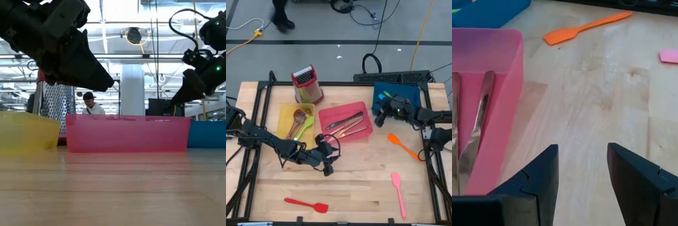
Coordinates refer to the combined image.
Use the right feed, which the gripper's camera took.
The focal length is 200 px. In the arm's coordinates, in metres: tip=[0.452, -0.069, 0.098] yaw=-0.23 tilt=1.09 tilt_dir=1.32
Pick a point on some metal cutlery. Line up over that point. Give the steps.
Metal cutlery: pixel (452, 151)
Spot straight below the gripper: (568, 211)
Offset right in the picture: about -0.127 m
Offset up in the picture: about 0.060 m
Picture right, in the arm's axes = (cos(yaw), sin(yaw)) = (cos(-0.23), sin(-0.23)) = (0.974, -0.228)
Picture up, in the arm's axes = (-sin(yaw), cos(yaw)) = (0.228, 0.974)
Move = offset right * picture right + offset up * picture up = -0.127 * (0.974, -0.228) + 0.060 * (0.228, 0.974) = (-0.110, 0.087) m
Target = tip + move = (0.452, -0.069) + (-0.110, 0.087) = (0.342, 0.018) m
Distance to move = sqrt((-0.110)^2 + 0.087^2) = 0.140 m
Lined up before the move (within 0.02 m)? 0.140 >= 0.02, so no
